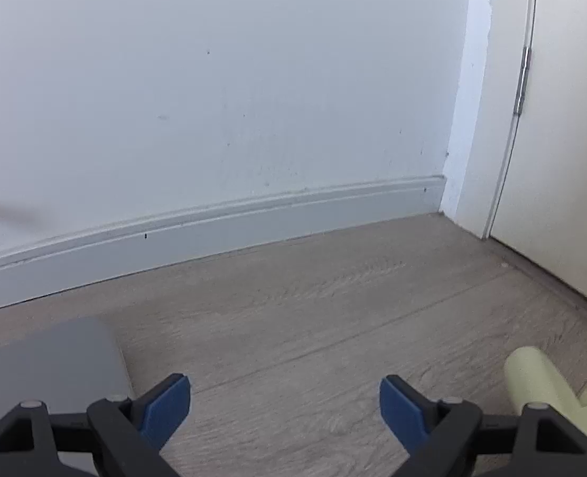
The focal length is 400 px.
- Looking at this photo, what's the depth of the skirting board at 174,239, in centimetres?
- 44.5 centimetres
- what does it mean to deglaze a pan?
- adding liquid to loosen the browned bits
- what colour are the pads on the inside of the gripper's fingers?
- dark blue
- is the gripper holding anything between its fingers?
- no, there's nothing between its fingers.
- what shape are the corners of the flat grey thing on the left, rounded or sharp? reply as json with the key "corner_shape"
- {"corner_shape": "rounded"}
